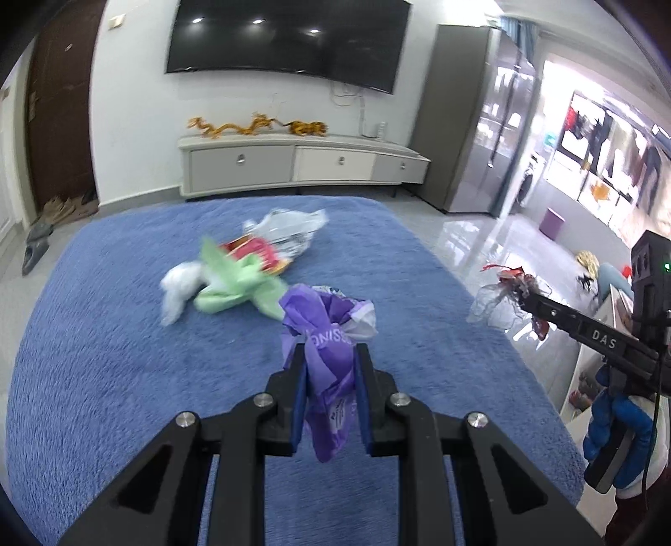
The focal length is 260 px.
Query: Of the spot at 161,241 and the spot at 217,187, which sits deeper in the scene?
Result: The spot at 217,187 is farther.
Query: Give me the range from the camera to the spot at 497,194.
Result: 213.8 cm, roughly.
Query: Work out how far the spot at 472,160 is from the camera's viewpoint.
Result: Close to 161.9 cm.
Query: Depth of the spot at 293,246 from the viewer?
Result: About 29.8 cm.
Query: Looking at this photo, what's the depth of the spot at 209,353?
Result: About 19.4 cm from the camera.
Query: From the camera, how far is the spot at 282,355?
Result: The camera is 20.7 cm from the spot at 282,355.
Query: Now find how far the spot at 293,246 is from the spot at 497,194.
Result: My estimate is 267.7 cm.
Query: I'd like to know the distance between the spot at 282,355 and the spot at 209,353.
Result: Roughly 6.2 cm.
